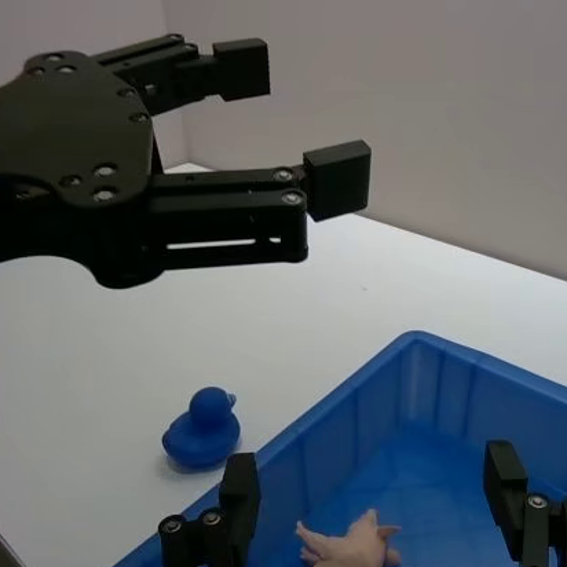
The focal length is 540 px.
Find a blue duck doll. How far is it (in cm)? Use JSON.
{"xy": [204, 431], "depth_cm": 35.3}
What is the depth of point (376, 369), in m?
0.327
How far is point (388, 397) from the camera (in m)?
0.350
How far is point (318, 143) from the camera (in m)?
0.672
